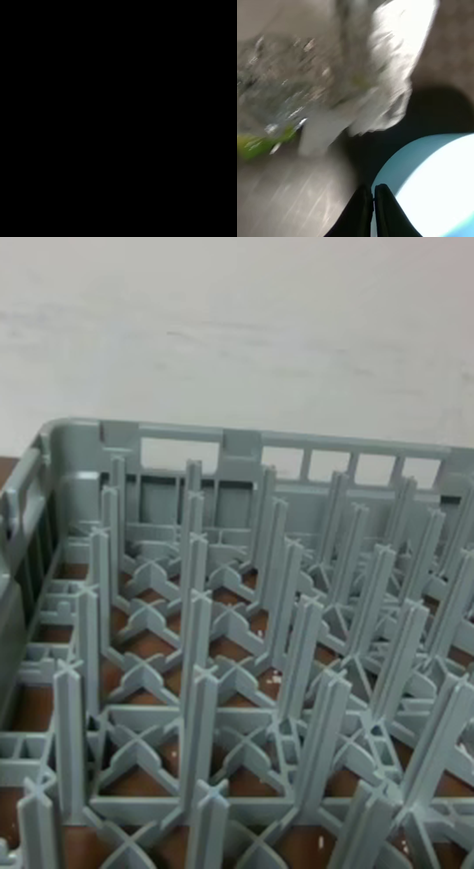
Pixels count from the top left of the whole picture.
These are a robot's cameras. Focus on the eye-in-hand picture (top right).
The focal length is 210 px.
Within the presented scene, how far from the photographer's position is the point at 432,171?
15.1cm

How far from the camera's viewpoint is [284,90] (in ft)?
0.311

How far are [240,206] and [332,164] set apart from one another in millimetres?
56

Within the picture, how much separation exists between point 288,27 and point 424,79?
97 millimetres

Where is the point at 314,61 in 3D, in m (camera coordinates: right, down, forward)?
(-0.017, -0.023, 0.089)

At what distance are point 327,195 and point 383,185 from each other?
58mm

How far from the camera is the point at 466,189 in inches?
6.23

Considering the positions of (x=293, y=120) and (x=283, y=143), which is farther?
(x=283, y=143)

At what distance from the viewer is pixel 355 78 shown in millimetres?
89

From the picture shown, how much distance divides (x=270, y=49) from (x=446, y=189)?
147mm

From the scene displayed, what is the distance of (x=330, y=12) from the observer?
7.6cm

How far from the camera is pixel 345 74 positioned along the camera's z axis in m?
0.090

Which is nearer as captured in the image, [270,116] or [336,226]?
[336,226]

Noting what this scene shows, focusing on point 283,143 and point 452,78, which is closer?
point 283,143

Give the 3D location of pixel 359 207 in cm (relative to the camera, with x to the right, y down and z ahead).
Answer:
(0.2, 3.0, 7.2)

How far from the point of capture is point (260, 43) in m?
0.086

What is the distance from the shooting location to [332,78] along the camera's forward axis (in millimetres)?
92

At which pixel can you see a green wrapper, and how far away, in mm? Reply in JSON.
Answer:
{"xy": [256, 139], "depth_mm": 101}
